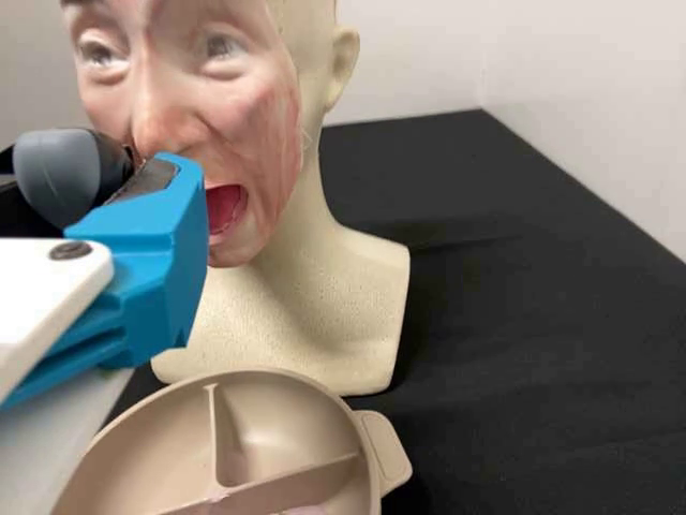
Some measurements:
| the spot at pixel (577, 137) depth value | 59.0 cm |
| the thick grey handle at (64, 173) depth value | 9.1 cm |
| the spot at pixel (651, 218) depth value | 46.9 cm |
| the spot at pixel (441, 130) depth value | 82.8 cm |
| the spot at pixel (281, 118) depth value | 23.3 cm |
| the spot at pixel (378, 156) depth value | 76.3 cm |
